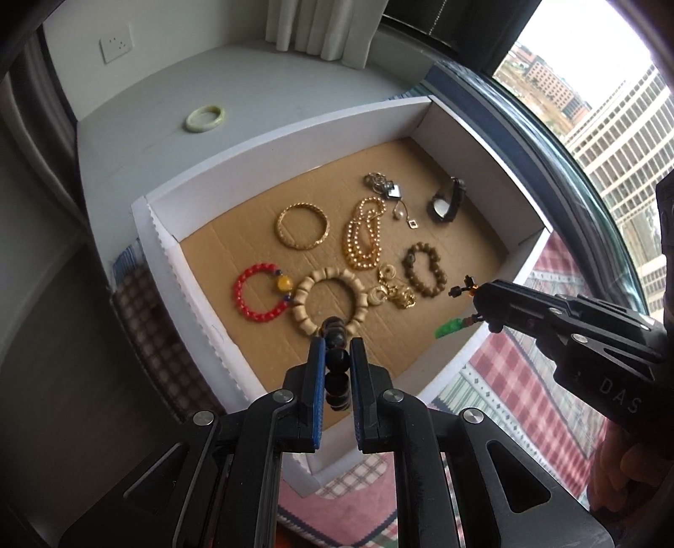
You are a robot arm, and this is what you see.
| the white tray at column 270, row 143 → the spot at column 375, row 218 length | 0.169 m |
| 3D dist the spot at column 468, row 188 to the spot at column 346, row 380 | 0.419 m |
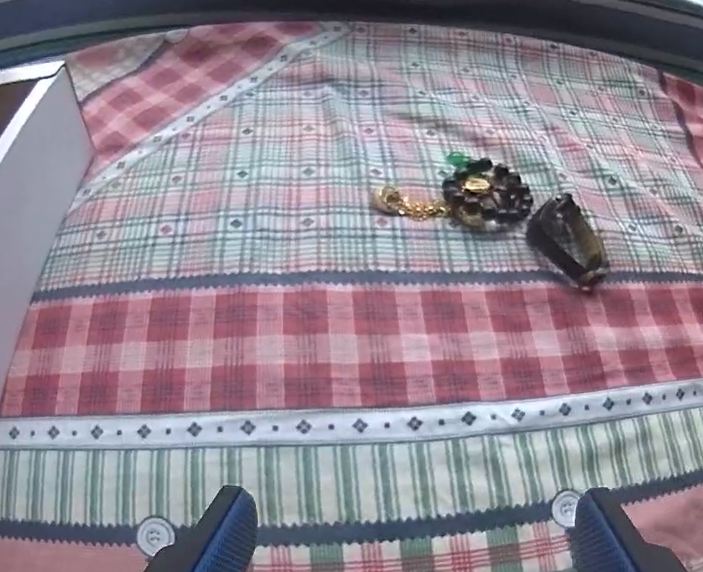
| the watch at column 569, row 244 → the spot at column 143, row 27 length | 0.508 m |
| 3D dist the spot at column 270, row 345 to the spot at column 565, row 175 | 0.278 m |
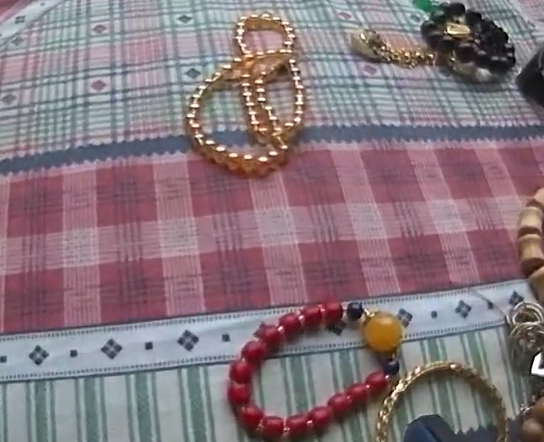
| the spot at column 17, row 62 → the spot at column 74, row 397 length | 0.203 m |
| 3D dist the spot at column 294, row 121 to the spot at column 128, row 106 | 0.088 m |
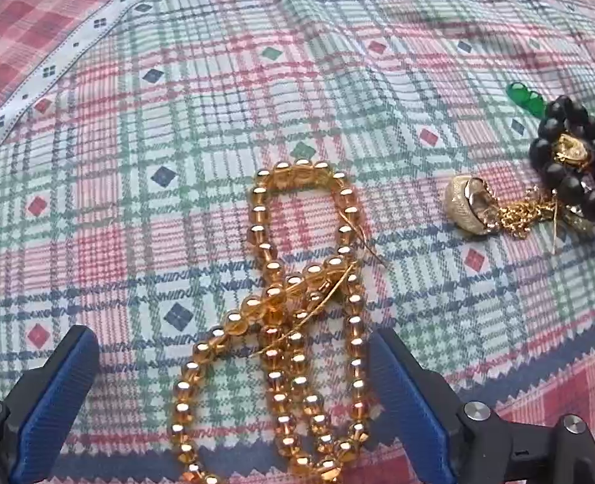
| the plaid cloth at column 171, row 67 → the amber beads at column 288, row 345 length | 0.122 m |
| 3D dist the spot at column 216, row 127 to the spot at column 23, row 287 | 0.095 m |
